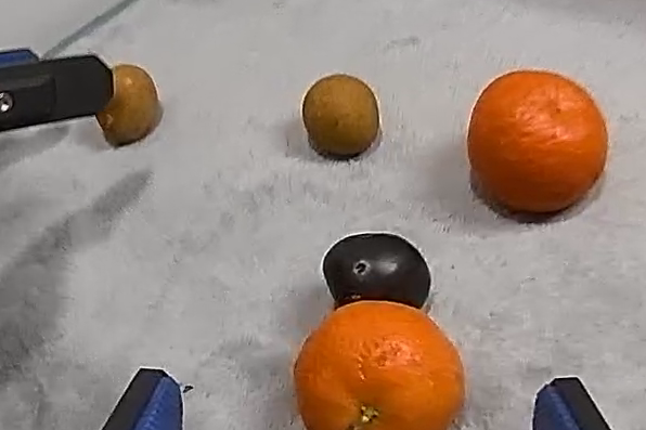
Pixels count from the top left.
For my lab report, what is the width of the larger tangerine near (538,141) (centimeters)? 4.0 cm
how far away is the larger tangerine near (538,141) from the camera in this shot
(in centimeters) 17.2 cm
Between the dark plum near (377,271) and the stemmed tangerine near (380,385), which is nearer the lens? the stemmed tangerine
